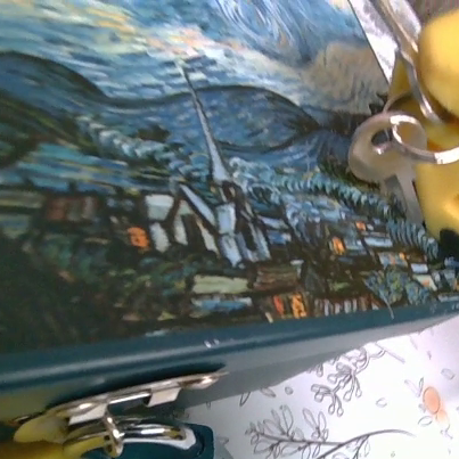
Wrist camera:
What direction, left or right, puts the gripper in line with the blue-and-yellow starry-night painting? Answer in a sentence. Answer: With respect to the fingers, the blue-and-yellow starry-night painting is located on the left.
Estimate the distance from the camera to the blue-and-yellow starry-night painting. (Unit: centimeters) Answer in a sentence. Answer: Along the camera's viewing axis, the blue-and-yellow starry-night painting is 5.7 cm out.
